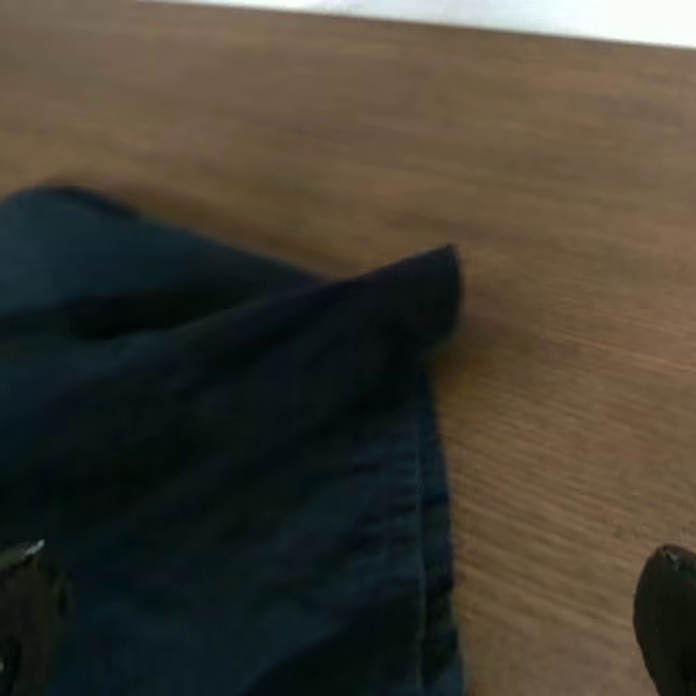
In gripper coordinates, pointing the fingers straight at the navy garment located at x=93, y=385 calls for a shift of 11 cm left and 6 cm down.
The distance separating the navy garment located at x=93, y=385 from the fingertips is 21 cm.
